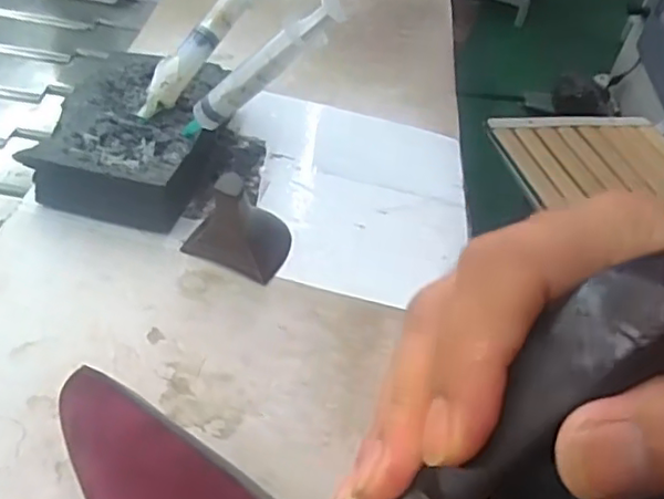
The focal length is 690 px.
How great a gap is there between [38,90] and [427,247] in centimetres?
35.7

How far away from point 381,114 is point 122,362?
0.272 meters

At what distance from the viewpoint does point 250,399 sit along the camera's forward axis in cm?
30.1

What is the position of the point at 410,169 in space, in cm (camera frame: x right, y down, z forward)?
(5.0, -5.2, 44.6)

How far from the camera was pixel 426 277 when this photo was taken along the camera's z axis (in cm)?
38.0

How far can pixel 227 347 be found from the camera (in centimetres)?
31.8

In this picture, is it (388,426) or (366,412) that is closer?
(388,426)

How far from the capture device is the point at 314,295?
35.0 cm

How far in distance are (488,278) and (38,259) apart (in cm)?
25.5

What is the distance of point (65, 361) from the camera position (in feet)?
0.969

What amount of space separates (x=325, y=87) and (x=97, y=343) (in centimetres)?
27.1

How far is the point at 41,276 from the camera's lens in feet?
1.082

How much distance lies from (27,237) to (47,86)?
0.248 metres

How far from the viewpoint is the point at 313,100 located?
48.4 centimetres

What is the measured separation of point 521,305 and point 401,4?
1.729 feet

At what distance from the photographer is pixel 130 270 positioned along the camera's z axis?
1.128ft

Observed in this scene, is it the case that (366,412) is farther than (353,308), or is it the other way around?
(353,308)

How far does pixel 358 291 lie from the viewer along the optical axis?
359 mm

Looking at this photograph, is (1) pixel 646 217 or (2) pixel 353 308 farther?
(2) pixel 353 308

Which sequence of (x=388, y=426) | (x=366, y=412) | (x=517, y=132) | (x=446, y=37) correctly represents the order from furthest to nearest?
(x=517, y=132) → (x=446, y=37) → (x=366, y=412) → (x=388, y=426)

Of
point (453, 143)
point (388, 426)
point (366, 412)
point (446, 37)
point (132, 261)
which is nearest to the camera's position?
point (388, 426)

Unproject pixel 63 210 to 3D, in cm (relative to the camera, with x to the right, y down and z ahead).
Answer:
(-14.7, -2.1, 36.5)

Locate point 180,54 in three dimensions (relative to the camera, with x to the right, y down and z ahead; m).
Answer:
(-0.086, -0.110, 0.380)
